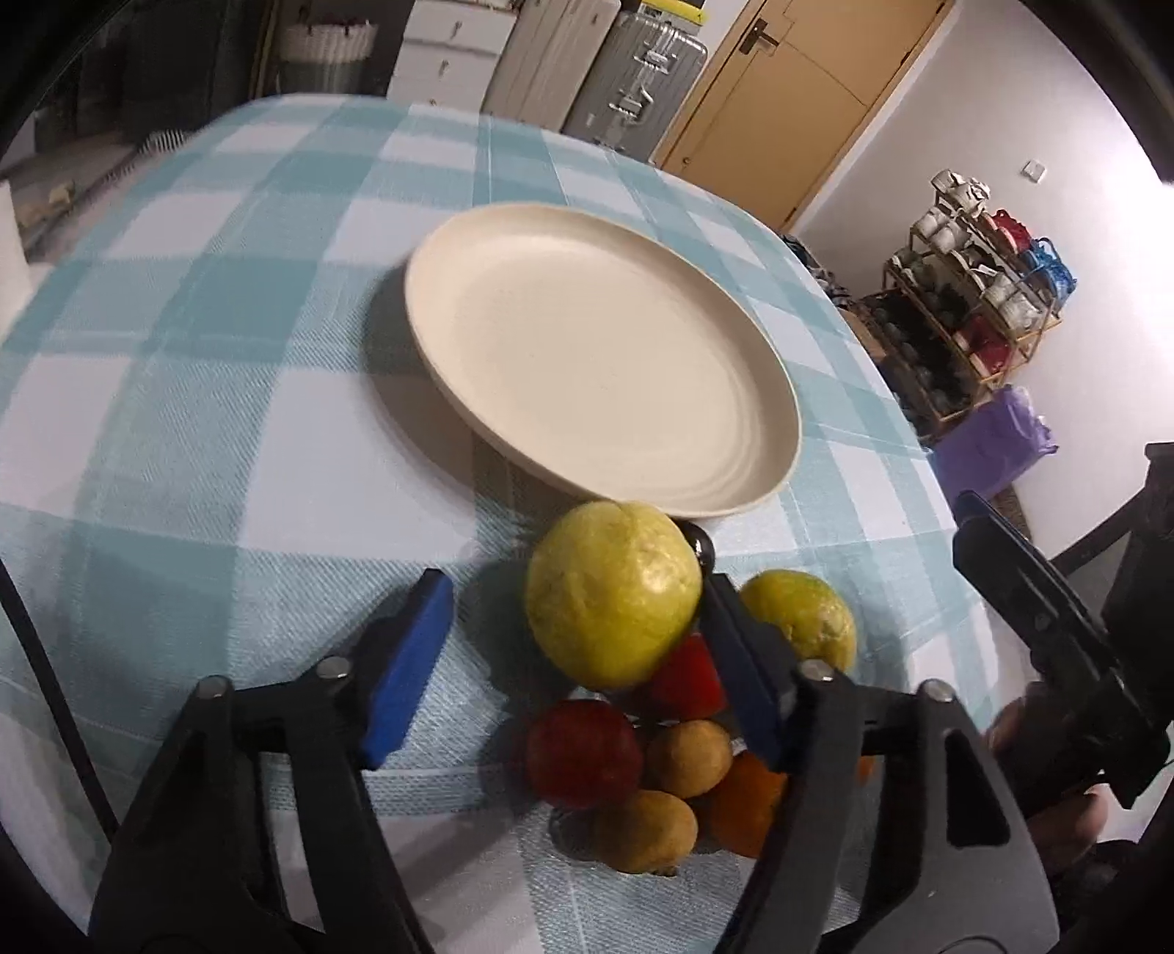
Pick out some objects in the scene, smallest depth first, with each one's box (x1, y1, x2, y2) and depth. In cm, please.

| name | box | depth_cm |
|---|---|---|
| small brown fruit | [593, 790, 698, 875] | 8.4 |
| red fruit | [526, 699, 643, 809] | 9.0 |
| orange fruit | [707, 751, 788, 859] | 9.4 |
| yellow green round fruit | [525, 501, 701, 691] | 10.0 |
| small brown fruit | [646, 720, 733, 799] | 10.2 |
| red fruit | [646, 633, 728, 721] | 11.2 |
| yellow green round fruit | [740, 569, 856, 671] | 11.8 |
| beige plate | [406, 204, 801, 517] | 20.5 |

